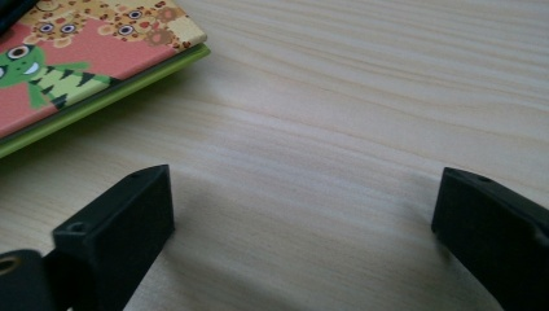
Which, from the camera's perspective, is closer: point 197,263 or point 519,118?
point 197,263

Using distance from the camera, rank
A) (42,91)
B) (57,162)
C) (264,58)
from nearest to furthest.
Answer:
1. (42,91)
2. (57,162)
3. (264,58)

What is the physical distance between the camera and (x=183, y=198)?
10.2cm

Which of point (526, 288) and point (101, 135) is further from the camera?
point (101, 135)

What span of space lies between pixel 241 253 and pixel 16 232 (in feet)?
0.257

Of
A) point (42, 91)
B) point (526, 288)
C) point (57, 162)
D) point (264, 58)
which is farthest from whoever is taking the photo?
point (264, 58)

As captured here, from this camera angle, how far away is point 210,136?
4.51 inches

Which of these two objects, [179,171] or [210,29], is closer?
[179,171]

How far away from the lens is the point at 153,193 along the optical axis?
71 mm

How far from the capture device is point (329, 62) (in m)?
0.134

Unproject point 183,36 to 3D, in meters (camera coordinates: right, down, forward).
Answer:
(-0.033, -0.043, 0.101)

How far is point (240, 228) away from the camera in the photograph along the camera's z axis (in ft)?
0.317

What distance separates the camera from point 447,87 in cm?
12.7

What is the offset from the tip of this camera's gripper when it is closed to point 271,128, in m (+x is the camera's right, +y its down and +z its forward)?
(-0.010, -0.017, 0.004)

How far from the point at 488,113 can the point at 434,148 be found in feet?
0.109

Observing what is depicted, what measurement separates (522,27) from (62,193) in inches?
8.87

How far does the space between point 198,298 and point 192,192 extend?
36 millimetres

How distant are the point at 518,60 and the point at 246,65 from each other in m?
0.131

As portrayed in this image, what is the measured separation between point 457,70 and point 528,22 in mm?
58

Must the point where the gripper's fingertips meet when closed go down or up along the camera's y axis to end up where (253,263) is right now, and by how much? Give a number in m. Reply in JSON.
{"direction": "down", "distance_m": 0.029}

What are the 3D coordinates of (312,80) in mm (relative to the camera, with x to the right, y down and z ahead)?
(18, -34, 129)

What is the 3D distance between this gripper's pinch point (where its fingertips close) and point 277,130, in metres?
0.019

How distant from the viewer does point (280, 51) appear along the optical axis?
13.7 cm

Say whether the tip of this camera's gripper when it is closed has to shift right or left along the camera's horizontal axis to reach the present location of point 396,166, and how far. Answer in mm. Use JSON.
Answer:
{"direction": "right", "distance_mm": 38}

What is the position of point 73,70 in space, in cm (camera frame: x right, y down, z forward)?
(-6.6, -2.8, 9.1)

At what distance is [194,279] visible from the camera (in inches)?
3.50

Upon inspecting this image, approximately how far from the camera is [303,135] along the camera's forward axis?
115mm
